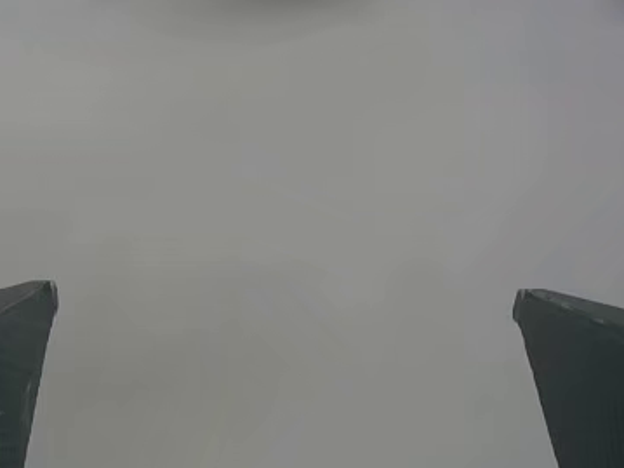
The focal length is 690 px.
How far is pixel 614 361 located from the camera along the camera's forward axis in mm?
79

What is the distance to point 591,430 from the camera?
3.29 inches

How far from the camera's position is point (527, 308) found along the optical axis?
10.0 centimetres

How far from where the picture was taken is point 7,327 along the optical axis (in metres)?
0.08
